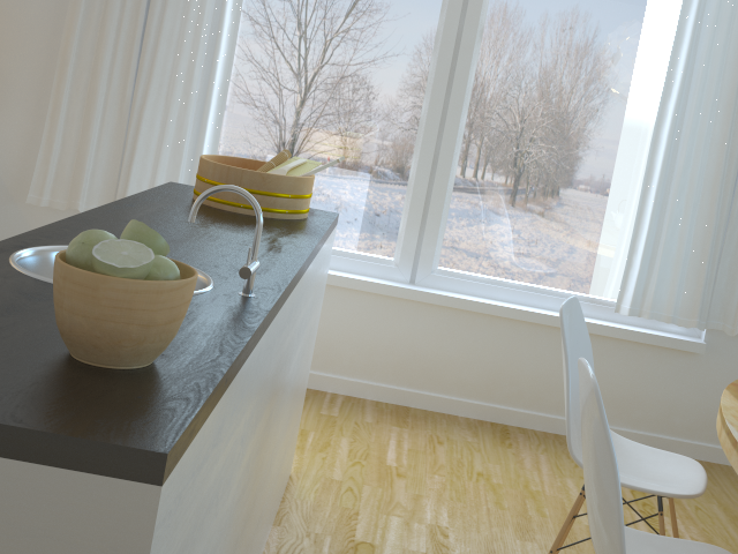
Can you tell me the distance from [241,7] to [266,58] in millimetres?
266

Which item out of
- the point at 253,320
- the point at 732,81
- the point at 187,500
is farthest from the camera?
the point at 732,81

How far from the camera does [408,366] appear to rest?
475 cm

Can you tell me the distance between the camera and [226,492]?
6.32ft

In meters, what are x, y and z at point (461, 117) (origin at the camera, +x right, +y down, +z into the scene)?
(0.42, -0.73, 4.61)

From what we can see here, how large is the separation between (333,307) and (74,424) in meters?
3.44

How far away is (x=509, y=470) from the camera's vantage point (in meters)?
4.19

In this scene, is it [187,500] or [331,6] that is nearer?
[187,500]

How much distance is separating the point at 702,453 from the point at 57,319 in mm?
3860

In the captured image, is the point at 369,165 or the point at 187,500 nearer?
the point at 187,500

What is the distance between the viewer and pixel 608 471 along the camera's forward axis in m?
2.15

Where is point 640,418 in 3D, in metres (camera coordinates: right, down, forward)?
(1.25, 0.65, 4.74)

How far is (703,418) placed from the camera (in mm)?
4723

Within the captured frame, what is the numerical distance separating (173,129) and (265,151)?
1.43 ft

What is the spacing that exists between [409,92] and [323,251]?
165cm

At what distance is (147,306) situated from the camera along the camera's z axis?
147 centimetres

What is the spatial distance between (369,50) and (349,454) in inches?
70.5

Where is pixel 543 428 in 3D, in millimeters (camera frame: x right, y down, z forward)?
(805, 692, 4762)

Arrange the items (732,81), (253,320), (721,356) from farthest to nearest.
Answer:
(721,356)
(732,81)
(253,320)

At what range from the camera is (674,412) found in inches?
186

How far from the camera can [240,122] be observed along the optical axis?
15.4 ft

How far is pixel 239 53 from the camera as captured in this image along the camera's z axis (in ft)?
15.2

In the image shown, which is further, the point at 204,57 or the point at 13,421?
the point at 204,57
